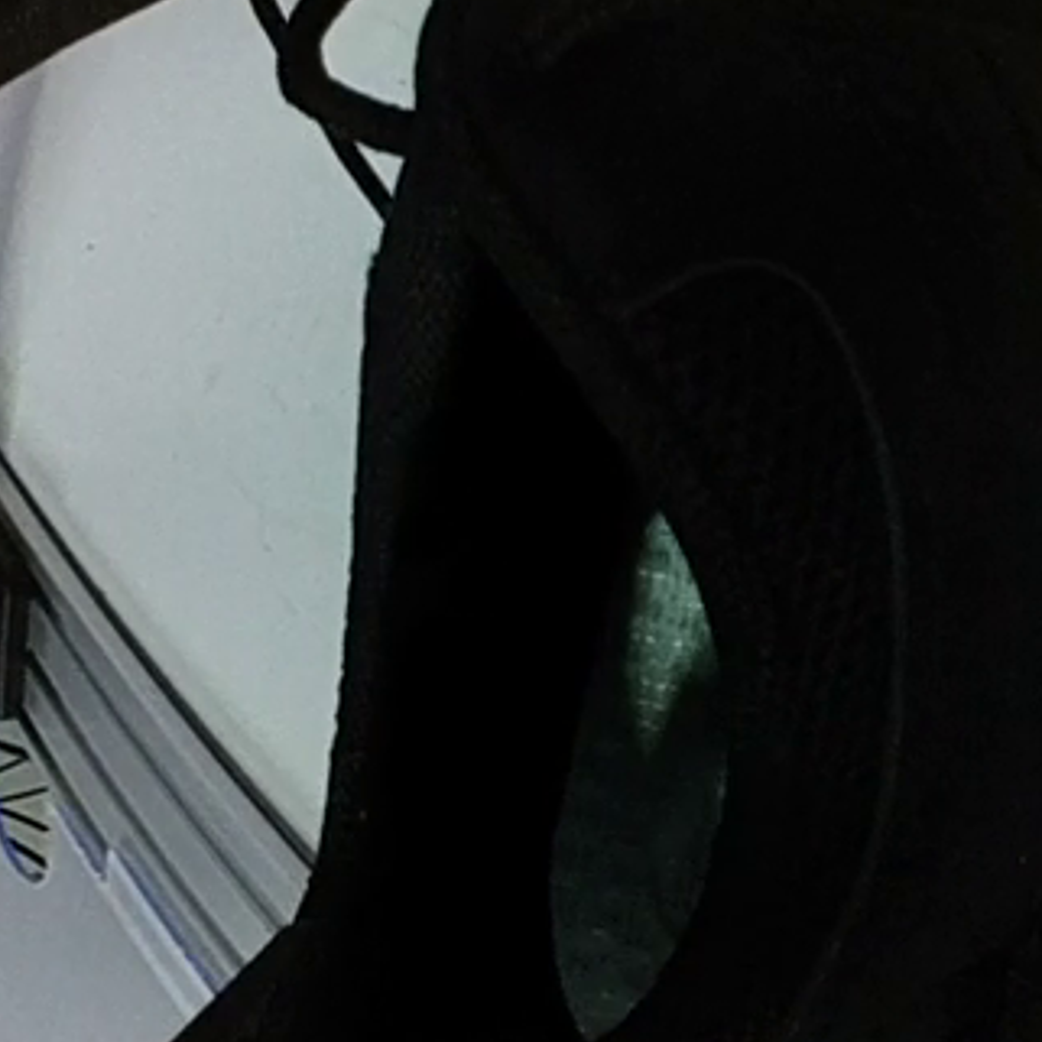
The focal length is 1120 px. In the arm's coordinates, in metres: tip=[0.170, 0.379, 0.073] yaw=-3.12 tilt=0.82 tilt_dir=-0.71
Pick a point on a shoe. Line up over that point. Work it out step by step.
Shoe: pixel (946, 76)
Going straight down, the gripper lands at: (704, 968)
Gap right in the picture ≈ 0.029 m
Gap up in the picture ≈ 0.072 m
Picture right, in the arm's axes = (cos(yaw), sin(yaw)) = (cos(-3.12), sin(-3.12)) = (-1.000, -0.022)
Picture up, in the arm's axes = (-sin(yaw), cos(yaw)) = (0.022, -1.000)
Move = gap right × picture right + gap up × picture up = 0.029 × (-1.000, -0.022) + 0.072 × (0.022, -1.000) = (-0.027, -0.073) m
Target = tip + move = (0.170, 0.379) + (-0.027, -0.073) = (0.143, 0.306) m
Length of the move = √((-0.027)² + (-0.073)²) = 0.078 m
Already lined up (within 0.02 m)? 0.078 ≥ 0.02, so no
